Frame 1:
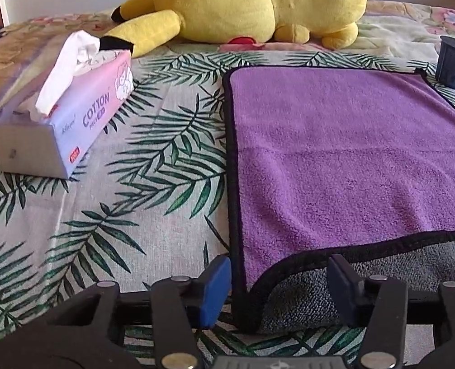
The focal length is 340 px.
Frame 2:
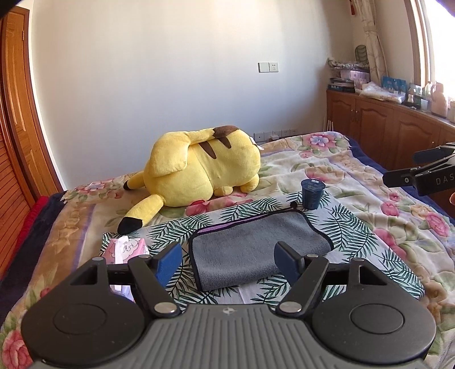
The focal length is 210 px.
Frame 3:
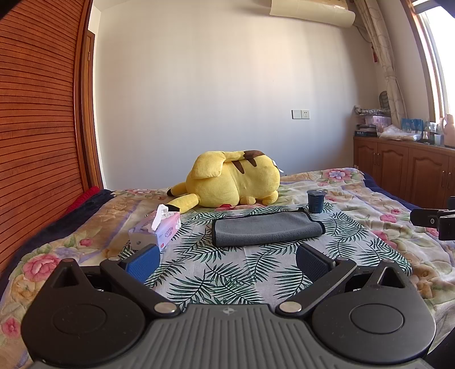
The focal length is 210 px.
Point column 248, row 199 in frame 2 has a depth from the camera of 0.64 m.
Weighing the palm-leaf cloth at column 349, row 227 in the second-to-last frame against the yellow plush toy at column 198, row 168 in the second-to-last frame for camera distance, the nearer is the palm-leaf cloth.
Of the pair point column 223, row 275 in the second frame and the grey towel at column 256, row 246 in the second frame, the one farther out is the grey towel at column 256, row 246 in the second frame.
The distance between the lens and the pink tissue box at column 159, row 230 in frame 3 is 0.49 m.
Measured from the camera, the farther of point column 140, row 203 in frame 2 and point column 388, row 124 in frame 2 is point column 388, row 124 in frame 2.
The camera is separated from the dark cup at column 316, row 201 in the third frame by 0.64 m.
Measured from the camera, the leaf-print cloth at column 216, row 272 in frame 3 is 0.40 m away.
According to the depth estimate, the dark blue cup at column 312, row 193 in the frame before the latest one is 0.51 m from the camera.
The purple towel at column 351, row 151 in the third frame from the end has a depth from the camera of 0.27 m.
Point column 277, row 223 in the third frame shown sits 0.58 m from the camera.
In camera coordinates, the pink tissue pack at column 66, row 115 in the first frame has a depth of 0.24 m.
